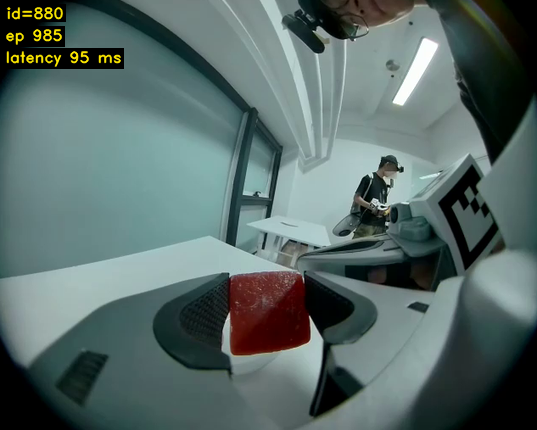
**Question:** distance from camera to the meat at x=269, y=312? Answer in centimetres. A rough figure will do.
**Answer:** 8

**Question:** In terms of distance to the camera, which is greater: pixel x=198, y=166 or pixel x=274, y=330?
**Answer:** pixel x=198, y=166

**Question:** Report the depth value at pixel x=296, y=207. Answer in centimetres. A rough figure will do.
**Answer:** 278

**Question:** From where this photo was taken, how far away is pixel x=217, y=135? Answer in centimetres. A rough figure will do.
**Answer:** 83

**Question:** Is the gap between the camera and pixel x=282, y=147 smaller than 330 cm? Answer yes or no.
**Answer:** Yes

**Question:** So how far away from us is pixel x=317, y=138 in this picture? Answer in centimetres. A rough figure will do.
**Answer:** 172

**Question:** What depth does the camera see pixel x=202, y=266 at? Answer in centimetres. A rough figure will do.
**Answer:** 32

